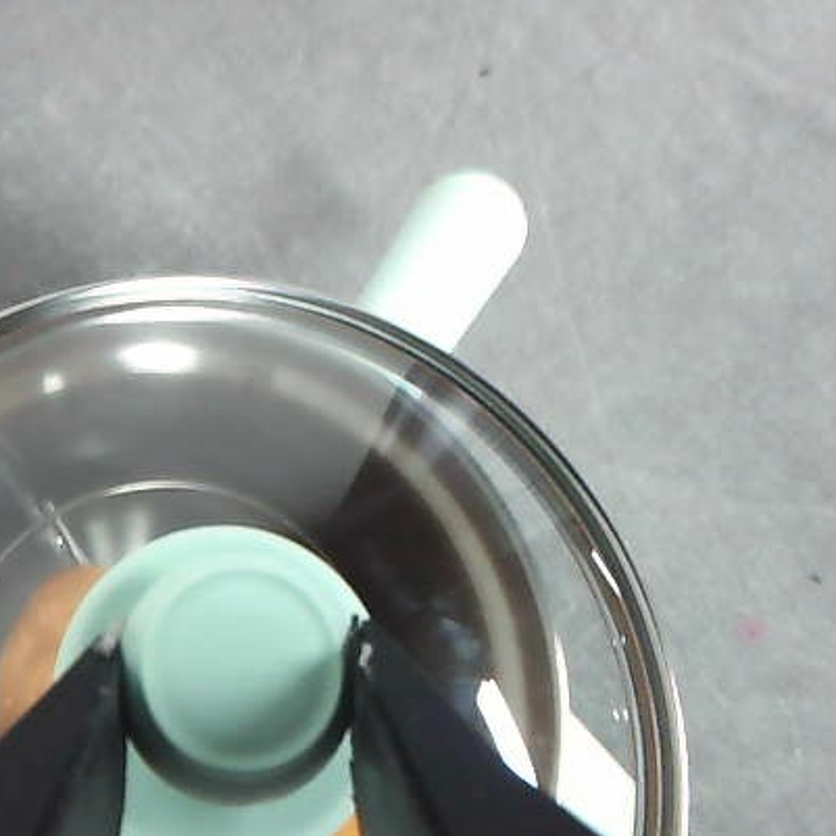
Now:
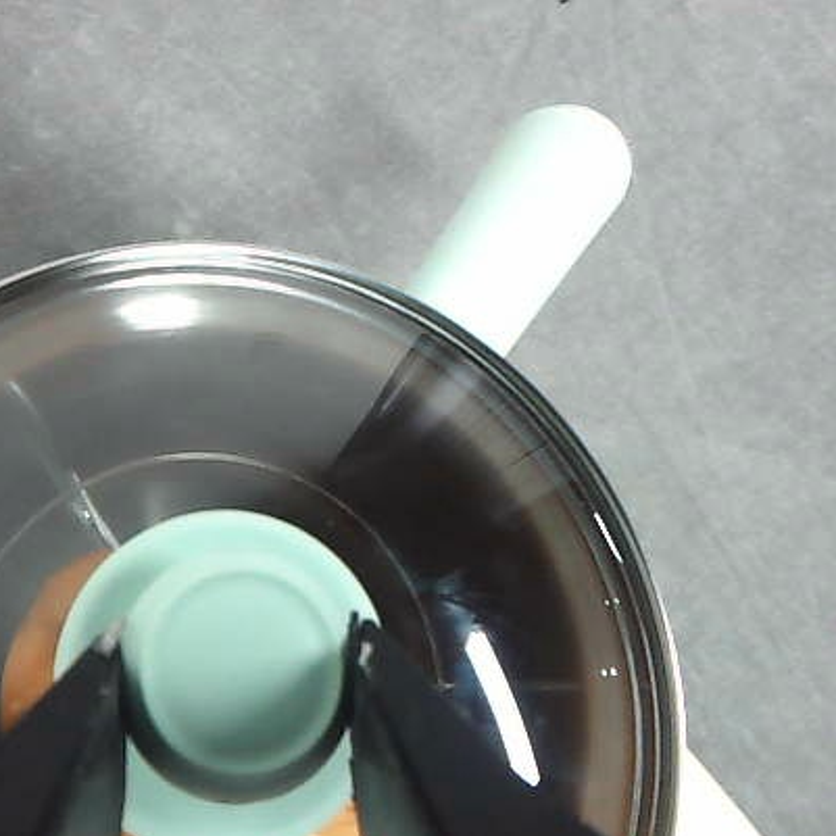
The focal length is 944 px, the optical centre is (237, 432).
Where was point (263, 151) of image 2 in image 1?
[215, 208]
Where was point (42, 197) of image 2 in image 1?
[12, 250]
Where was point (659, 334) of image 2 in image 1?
[573, 372]
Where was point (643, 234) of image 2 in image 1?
[557, 282]
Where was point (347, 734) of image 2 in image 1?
on the gripper
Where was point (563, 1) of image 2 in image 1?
[483, 73]
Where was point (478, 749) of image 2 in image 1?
on the gripper
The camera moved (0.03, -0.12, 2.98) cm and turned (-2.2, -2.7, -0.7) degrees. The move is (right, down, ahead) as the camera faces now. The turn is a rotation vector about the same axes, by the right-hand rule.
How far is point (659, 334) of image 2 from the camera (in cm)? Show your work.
Match in image 1: (573, 372)
Lens distortion: small
Corrected for the turn = (573, 372) rotated by (2.2, 2.7, 0.7) degrees = (626, 339)
Parallax in x = 626 − 659 = -33 px
Pixels from centre = 626 − 237 = 389 px
Depth = (focal length × move right − pixels from centre × move ahead) / parallax = (944 × 0.03 − 389 × 2.98) / (-33) = (28.32 − 1159.22) / (-33) = -1130.9 / (-33) = 34.3 cm
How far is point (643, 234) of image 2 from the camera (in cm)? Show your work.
Match in image 1: (557, 282)
Lens distortion: small
Corrected for the turn = (557, 282) rotated by (2.2, 2.7, 0.7) degrees = (612, 246)
Parallax in x = 612 − 643 = -31 px
Pixels from centre = 612 − 237 = 375 px
Depth = (focal length × move right − pixels from centre × move ahead) / parallax = (944 × 0.03 − 375 × 2.98) / (-31) = (28.32 − 1117.5) / (-31) = -1089.18 / (-31) = 35.1 cm
